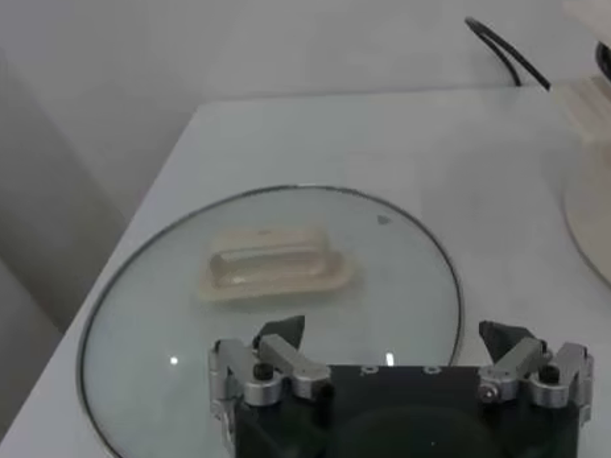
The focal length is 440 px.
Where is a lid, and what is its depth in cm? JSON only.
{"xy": [384, 321], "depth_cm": 31.4}
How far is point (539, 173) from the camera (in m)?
0.456
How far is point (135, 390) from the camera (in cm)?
28.0
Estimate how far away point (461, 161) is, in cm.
47.7
